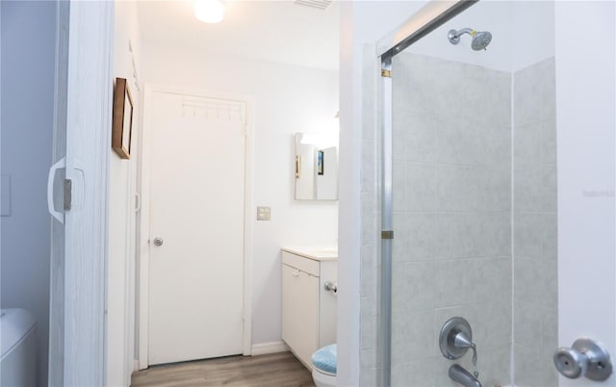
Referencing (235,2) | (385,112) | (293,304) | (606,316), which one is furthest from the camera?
(293,304)

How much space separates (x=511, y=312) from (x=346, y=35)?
1441 millimetres

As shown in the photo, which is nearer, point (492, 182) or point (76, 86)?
point (76, 86)

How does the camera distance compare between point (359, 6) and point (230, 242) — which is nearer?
point (359, 6)

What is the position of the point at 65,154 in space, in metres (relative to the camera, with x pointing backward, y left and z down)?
(-0.92, 0.62, -0.10)

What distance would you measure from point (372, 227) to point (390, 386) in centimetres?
63

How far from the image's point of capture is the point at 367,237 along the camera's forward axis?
4.73ft

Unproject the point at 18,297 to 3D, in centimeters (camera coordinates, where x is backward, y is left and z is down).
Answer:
(-106, 86, 31)

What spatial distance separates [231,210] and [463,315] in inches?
76.3

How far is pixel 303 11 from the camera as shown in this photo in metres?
2.28

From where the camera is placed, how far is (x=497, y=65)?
64.9 inches

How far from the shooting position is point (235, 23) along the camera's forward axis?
2.45 metres

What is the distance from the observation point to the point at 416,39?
4.48ft

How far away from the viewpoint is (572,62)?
622 millimetres

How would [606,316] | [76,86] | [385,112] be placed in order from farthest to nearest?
[385,112] → [76,86] → [606,316]

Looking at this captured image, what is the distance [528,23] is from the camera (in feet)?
5.31

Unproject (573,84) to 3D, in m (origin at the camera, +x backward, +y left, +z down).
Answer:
(-0.62, -0.46, -0.19)

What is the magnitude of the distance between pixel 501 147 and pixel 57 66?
172 cm

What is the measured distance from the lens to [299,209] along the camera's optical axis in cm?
312

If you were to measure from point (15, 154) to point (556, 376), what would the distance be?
2.12 meters

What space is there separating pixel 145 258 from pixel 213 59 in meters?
1.66

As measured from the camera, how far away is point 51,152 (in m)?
1.08

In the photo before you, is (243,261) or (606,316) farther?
(243,261)
